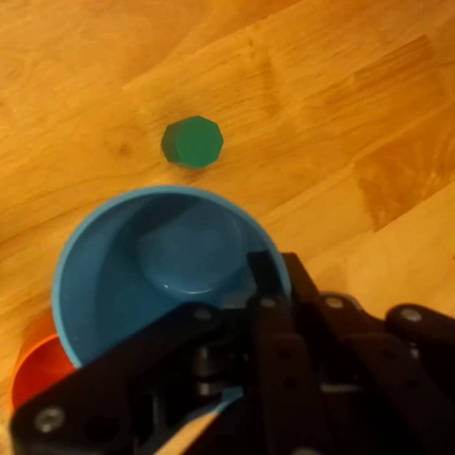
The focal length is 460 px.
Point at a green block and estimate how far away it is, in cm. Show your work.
Pixel: (192, 144)
Edge pixels: (164, 132), (220, 150)
Size in pixels = sqrt((220 - 164)^2 + (150 - 132)^2) = 59 px
Physical size: about 4.6 cm
Distance = focal length * physical size / size in pixels = 460 * 4.6 / 59 = 35.9 cm
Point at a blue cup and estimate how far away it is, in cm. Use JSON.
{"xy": [155, 250], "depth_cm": 23.2}
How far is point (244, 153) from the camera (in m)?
0.402
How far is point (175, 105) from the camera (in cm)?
37.6
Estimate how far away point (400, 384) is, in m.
0.088
